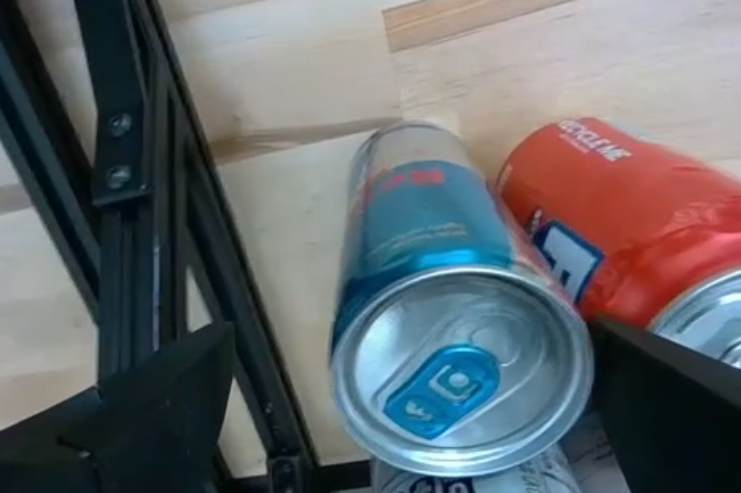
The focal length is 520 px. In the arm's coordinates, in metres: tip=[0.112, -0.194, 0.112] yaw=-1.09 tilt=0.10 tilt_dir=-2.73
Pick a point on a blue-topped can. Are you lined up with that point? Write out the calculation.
Blue-topped can: pixel (463, 352)
Going straight down, the gripper lands at: (399, 345)
Offset right in the image: about 0.013 m
Offset up in the image: about 0.001 m
Image right, in the arm's axes = (cos(yaw), sin(yaw)) = (cos(-1.09), sin(-1.09)) = (0.462, -0.887)
Image up, in the arm's axes = (-sin(yaw), cos(yaw)) = (0.887, 0.462)
Move = offset right * image right + offset up * image up = 0.013 * (0.462, -0.887) + 0.001 * (0.887, 0.462) = (0.007, -0.011) m
Target = tip + move = (0.112, -0.194) + (0.007, -0.011) = (0.119, -0.205) m
Distance to move = sqrt(0.007^2 + (-0.011)^2) = 0.013 m
Lined up (within 0.02 m)? 0.013 < 0.02, so yes
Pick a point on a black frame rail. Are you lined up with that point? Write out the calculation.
Black frame rail: pixel (134, 212)
Going straight down, the gripper lands at: (399, 345)
Offset right in the image: about -0.083 m
Offset up in the image: about 0.003 m
Image right, in the arm's axes = (cos(yaw), sin(yaw)) = (cos(-1.09), sin(-1.09)) = (0.462, -0.887)
Image up, in the arm's axes = (-sin(yaw), cos(yaw)) = (0.887, 0.462)
Move = offset right * image right + offset up * image up = -0.083 * (0.462, -0.887) + 0.003 * (0.887, 0.462) = (-0.036, 0.075) m
Target = tip + move = (0.112, -0.194) + (-0.036, 0.075) = (0.076, -0.119) m
Distance to move = sqrt((-0.036)^2 + 0.075^2) = 0.083 m
Lined up (within 0.02 m)? 0.083 >= 0.02, so no
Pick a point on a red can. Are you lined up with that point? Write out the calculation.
Red can: pixel (689, 256)
Going straight down, the gripper lands at: (399, 345)
Offset right in the image: about 0.071 m
Offset up in the image: about 0.010 m
Image right, in the arm's axes = (cos(yaw), sin(yaw)) = (cos(-1.09), sin(-1.09)) = (0.462, -0.887)
Image up, in the arm's axes = (-sin(yaw), cos(yaw)) = (0.887, 0.462)
Move = offset right * image right + offset up * image up = 0.071 * (0.462, -0.887) + 0.010 * (0.887, 0.462) = (0.042, -0.058) m
Target = tip + move = (0.112, -0.194) + (0.042, -0.058) = (0.154, -0.252) m
Distance to move = sqrt(0.042^2 + (-0.058)^2) = 0.072 m
Lined up (within 0.02 m)? 0.072 >= 0.02, so no
